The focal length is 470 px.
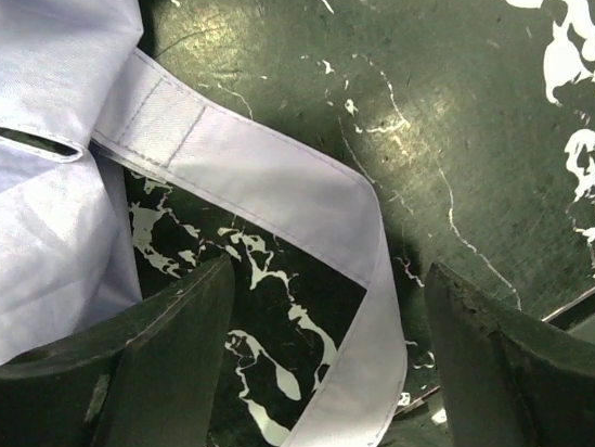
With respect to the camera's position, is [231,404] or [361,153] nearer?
[361,153]

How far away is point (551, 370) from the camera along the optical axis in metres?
0.062

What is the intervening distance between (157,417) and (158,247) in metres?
0.070

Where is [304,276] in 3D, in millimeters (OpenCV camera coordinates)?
(2, 17, 155)

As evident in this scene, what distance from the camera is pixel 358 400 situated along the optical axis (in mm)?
166

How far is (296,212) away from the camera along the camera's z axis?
0.488 feet

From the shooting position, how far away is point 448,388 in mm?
113

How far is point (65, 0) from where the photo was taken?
0.378 ft

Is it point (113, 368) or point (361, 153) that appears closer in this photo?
point (113, 368)

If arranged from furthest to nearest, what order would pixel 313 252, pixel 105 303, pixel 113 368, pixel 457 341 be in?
pixel 313 252
pixel 105 303
pixel 457 341
pixel 113 368

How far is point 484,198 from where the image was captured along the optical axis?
0.151 metres

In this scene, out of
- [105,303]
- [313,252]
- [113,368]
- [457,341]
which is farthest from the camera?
[313,252]

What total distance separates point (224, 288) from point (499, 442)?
84 mm

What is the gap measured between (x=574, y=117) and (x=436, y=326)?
0.085m

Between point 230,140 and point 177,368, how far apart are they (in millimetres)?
69

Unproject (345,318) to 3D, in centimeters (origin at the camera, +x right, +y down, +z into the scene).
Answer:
(1.7, 3.2, 16.0)

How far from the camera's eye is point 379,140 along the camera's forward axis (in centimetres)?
14.5

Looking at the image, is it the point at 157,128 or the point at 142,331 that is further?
the point at 157,128

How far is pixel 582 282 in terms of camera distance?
16.2 cm

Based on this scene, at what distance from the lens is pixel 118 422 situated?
7.3cm

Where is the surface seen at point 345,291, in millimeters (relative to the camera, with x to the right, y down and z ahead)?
(16, 23, 157)

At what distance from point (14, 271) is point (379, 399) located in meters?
0.120
